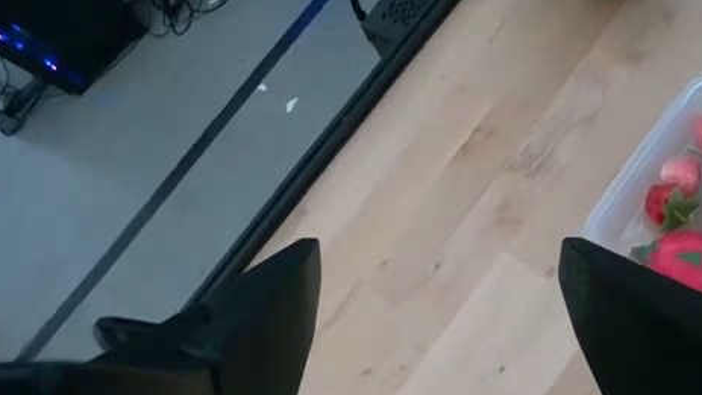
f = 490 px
Query: What's the depth to the point at column 473, row 173?
Result: Approximately 454 millimeters
Query: In this picture, how far from the camera is the point at column 313, row 209?
Result: Approximately 520 millimeters
Query: How much extra distance from the camera does the point at column 61, row 186 have compared with the point at column 322, row 309?
Result: Approximately 1690 millimeters
Query: If you measured straight from the point at column 322, row 309 to the point at column 473, row 173 with a ruler, what would you get?
Result: Approximately 194 millimeters
Query: So how far away from us is the point at column 297, row 256 in this picture?
Result: Approximately 97 millimeters
